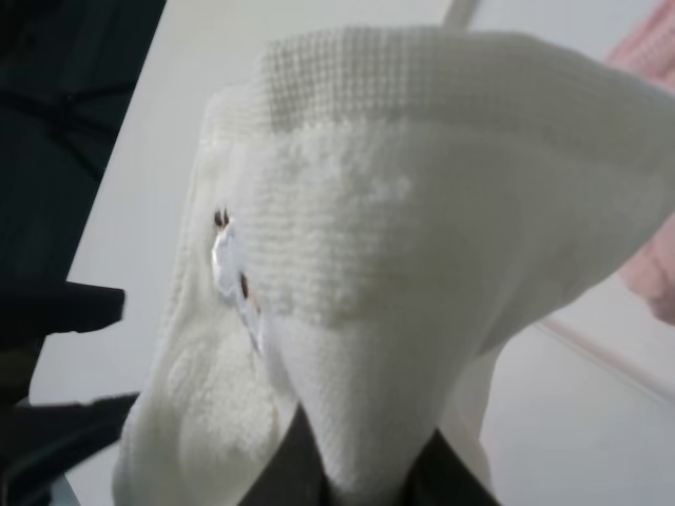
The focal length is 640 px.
Prompt: Depth reading at point column 236, row 24, in meters? Just the number.
Response: 0.548

Prompt: What's the depth of point column 79, row 399 in this frame, in meters? Just the number.
Response: 0.668

Prompt: the pink towel at column 656, row 264 further than 0.2 m from cam
(yes/no)
Response: yes

Prompt: Nearer to camera: point column 517, row 346, or point column 182, row 73?
Response: point column 517, row 346

Prompt: Depth of point column 637, row 361 from the viewer, in meters? Just the number.
Response: 0.294

Prompt: Report the depth value at point column 655, row 266. [meters] Just the number.
Response: 0.292

Prompt: What's the camera's distance to point column 639, row 286, in meters? Just the number.
Response: 0.296

